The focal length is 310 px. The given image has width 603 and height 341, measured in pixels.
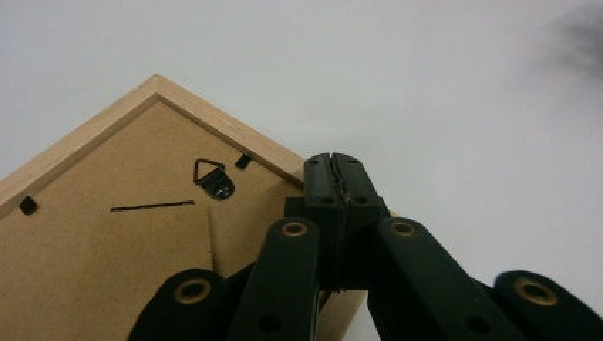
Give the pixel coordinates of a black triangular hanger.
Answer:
(214,176)

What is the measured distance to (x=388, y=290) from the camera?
0.220 feet

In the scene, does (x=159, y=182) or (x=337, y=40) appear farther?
(x=337, y=40)

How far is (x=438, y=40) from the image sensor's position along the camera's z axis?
212mm

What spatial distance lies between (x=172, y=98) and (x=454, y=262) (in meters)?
0.150

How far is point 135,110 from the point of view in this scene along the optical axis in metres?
0.155

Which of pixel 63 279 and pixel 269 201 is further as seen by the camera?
pixel 269 201

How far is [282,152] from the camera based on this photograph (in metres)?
0.142

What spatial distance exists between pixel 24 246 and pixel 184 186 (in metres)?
0.054

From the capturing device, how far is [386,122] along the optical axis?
6.69 inches

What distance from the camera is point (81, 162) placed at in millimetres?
132

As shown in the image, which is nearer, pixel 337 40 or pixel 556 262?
pixel 556 262

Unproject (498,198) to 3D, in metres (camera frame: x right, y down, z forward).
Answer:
(0.096, 0.013, 0.150)

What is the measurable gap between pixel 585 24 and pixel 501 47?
0.084 m

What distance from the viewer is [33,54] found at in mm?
179

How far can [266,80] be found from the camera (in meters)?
0.181

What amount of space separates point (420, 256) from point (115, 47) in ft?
0.678

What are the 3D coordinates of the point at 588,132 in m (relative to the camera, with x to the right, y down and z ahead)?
(0.165, -0.022, 0.177)
